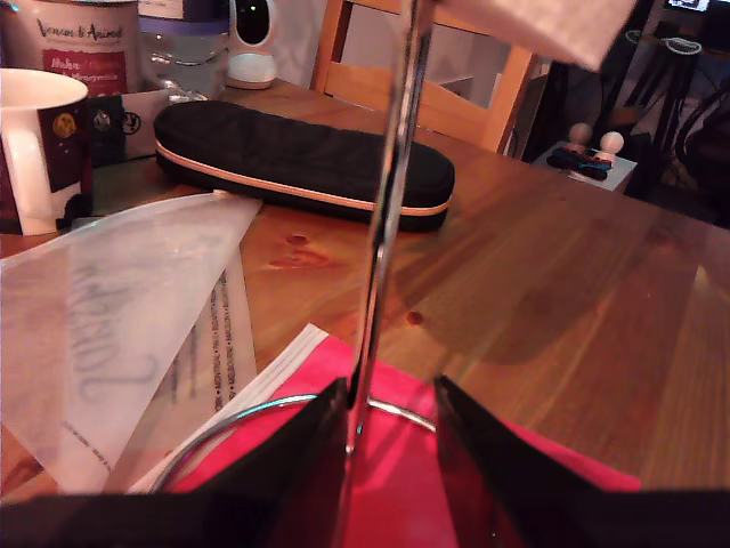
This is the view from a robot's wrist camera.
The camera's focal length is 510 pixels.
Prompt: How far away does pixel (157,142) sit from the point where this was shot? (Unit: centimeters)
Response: 39.4 centimeters.

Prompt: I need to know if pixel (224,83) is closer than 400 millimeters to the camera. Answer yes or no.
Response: No.

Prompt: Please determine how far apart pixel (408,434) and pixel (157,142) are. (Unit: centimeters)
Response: 29.9 centimeters.

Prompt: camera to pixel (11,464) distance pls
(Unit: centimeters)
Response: 19.1 centimeters.

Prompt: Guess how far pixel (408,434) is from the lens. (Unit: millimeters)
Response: 228 millimeters.

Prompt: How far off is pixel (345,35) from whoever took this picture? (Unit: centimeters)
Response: 79.3 centimeters.

